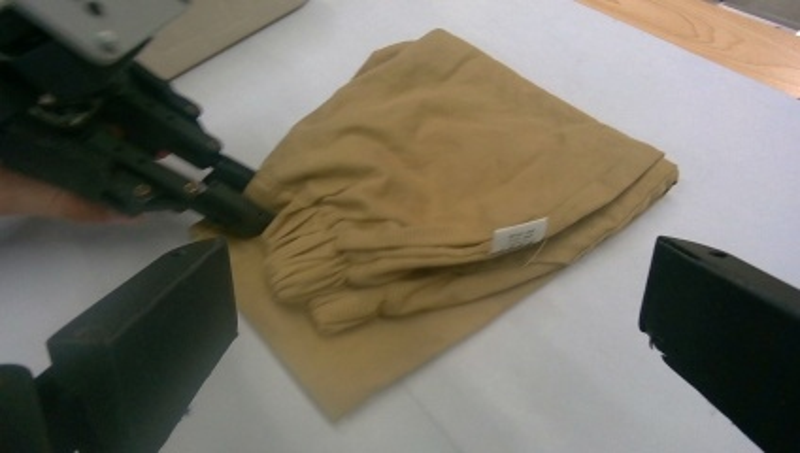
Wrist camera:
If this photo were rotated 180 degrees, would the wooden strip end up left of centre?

yes

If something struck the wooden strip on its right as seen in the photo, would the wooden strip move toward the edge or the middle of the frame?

the middle

